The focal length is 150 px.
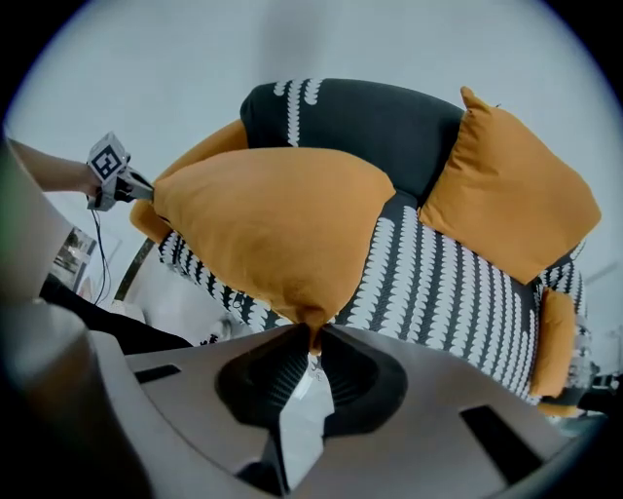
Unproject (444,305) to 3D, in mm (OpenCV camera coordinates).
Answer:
(267, 114, 233)

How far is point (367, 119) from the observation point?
1.044ft

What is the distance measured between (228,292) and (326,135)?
1.734ft

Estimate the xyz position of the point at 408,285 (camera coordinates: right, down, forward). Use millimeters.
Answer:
(188, 70, 261)

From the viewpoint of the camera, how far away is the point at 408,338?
220mm

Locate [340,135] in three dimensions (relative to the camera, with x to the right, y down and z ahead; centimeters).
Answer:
(7.8, -35.2, 38.2)

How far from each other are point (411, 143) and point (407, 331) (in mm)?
463

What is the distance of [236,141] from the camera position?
45.4 cm

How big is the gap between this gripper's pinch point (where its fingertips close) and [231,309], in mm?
278

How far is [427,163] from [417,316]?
0.401 metres

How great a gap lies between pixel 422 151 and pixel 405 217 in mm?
200

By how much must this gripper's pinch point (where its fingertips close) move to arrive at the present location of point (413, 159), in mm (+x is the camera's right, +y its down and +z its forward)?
(287, -312, 226)

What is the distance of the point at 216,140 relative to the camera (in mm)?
399

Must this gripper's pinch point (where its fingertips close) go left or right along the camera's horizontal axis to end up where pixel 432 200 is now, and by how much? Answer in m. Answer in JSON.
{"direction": "right", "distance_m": 0.304}

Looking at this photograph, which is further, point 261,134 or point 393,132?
point 261,134

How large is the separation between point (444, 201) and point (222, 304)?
58.3 cm

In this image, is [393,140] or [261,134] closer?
[393,140]

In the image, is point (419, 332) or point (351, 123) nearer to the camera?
point (419, 332)

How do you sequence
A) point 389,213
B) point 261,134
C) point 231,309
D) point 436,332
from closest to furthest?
1. point 436,332
2. point 231,309
3. point 389,213
4. point 261,134

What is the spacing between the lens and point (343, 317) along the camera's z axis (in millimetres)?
241

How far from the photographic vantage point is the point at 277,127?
43.2 cm

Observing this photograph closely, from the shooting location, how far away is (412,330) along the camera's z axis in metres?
0.227

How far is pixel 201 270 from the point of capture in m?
0.333

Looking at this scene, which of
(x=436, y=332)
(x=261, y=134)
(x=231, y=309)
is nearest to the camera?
(x=436, y=332)

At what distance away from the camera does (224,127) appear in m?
0.429

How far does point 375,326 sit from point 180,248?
0.566m

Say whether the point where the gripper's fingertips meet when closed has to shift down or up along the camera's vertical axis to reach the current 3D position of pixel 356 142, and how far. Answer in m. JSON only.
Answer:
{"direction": "up", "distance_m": 0.377}
